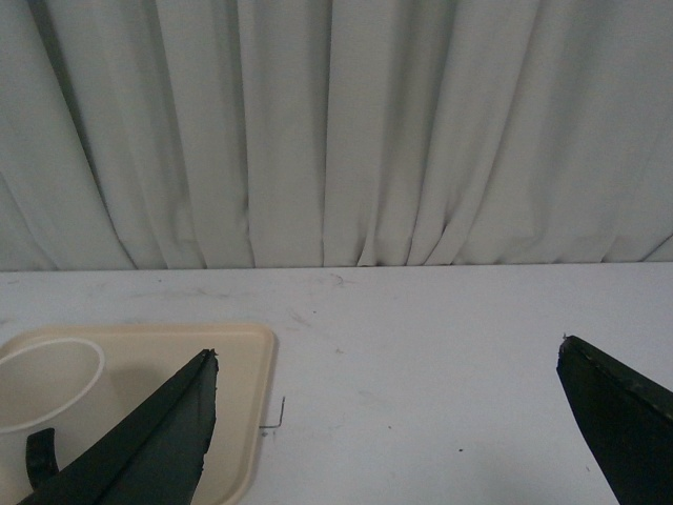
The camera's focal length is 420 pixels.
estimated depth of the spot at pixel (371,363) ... 17.8 inches
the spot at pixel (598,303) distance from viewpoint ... 21.1 inches
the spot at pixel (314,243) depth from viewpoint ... 23.3 inches
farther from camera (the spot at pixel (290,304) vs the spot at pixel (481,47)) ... The spot at pixel (290,304)
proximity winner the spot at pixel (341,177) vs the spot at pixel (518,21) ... The spot at pixel (518,21)
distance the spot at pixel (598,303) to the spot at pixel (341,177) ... 14.6 inches
